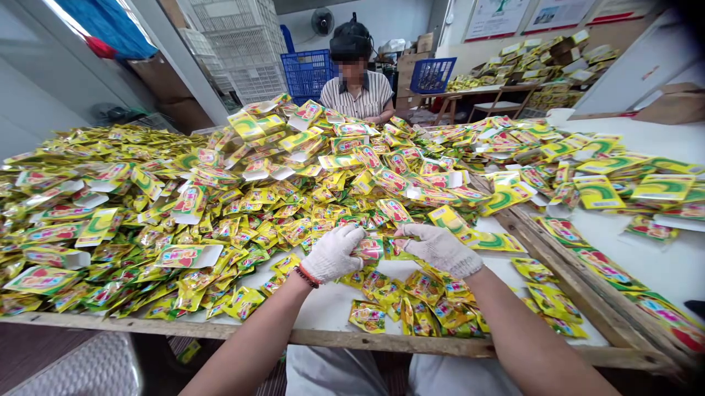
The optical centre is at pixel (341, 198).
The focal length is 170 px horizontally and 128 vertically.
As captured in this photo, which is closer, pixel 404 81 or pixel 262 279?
pixel 262 279

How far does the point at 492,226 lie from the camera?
42.6cm

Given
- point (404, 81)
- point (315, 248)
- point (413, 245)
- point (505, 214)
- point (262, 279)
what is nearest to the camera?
point (413, 245)

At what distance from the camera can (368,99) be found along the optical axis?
3.379 ft

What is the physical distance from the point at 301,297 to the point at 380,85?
1.336 m

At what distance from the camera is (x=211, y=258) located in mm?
358

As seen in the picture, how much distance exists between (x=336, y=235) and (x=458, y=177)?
15.92 inches

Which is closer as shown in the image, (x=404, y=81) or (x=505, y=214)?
(x=505, y=214)

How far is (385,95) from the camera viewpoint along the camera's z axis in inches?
40.57

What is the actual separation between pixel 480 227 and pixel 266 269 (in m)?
0.523

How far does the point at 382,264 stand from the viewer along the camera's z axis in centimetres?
37.5

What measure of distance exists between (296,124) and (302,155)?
0.127 meters

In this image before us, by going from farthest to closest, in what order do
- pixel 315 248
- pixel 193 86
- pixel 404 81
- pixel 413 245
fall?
pixel 404 81, pixel 193 86, pixel 315 248, pixel 413 245

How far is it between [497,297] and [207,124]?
3.961 metres

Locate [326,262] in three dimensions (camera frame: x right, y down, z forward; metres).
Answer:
(-0.024, 0.138, 0.282)

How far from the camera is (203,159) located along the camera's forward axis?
1.552 ft

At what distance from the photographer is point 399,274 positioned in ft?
1.144

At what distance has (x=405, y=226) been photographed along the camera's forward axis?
0.306 metres

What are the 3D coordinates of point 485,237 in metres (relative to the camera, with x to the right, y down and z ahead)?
(0.317, 0.113, 0.380)

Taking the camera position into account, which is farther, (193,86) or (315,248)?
(193,86)

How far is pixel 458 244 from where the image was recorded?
0.253m

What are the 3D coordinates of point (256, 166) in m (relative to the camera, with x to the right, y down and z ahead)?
(-0.218, -0.113, 0.446)

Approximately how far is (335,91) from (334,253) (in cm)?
122.5
